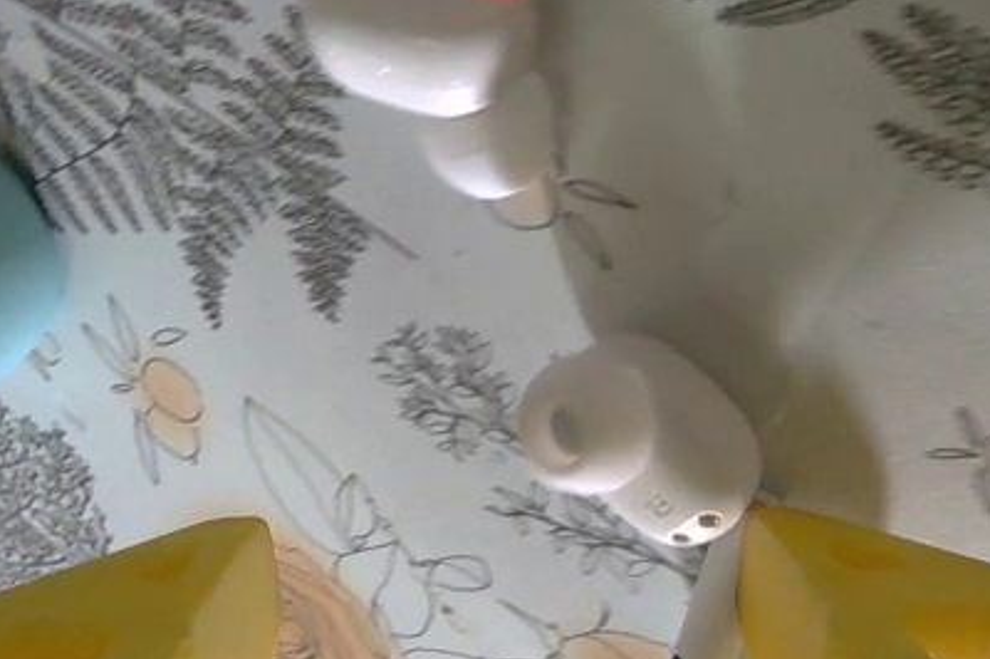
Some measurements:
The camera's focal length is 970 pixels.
Relative to the gripper, is the white earbud near (639, 439) on the right or the left in this photo?
Right
I need the gripper to get away from the white earbud near (639, 439). In the image, should it go down or up?
Down
